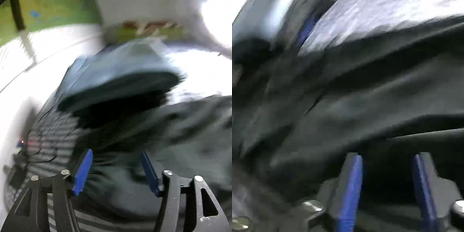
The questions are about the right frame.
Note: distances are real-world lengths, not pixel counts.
- point-to-point distance the spot at pixel (434,209)–the spot at pixel (337,97): 25.0 cm
- the spot at pixel (452,193) range from camera: 7.9 cm
- the spot at pixel (462,26) distance from viewpoint: 24.3 cm
